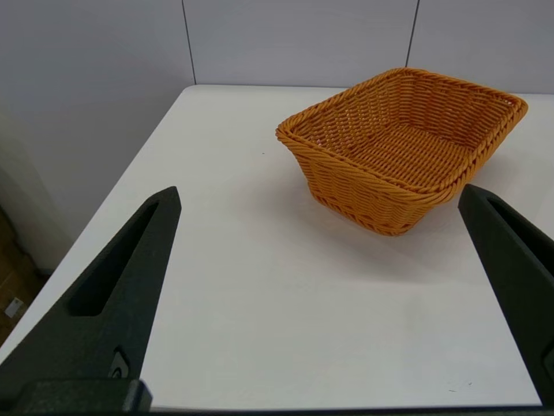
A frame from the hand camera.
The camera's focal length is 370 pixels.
With the point at (273,369) set to zero depth, the point at (414,51) sits at 38 cm.
In camera coordinates, the point at (171,70) has a depth of 71 cm.
Relative to the camera, the point at (439,99) sits at a depth of 53 cm.
The camera is separated from the point at (120,155) by 85 cm.
As far as I can tell, the point at (113,208) is 44 cm from the camera.
The point at (84,329) appears at a camera distance of 7 cm.
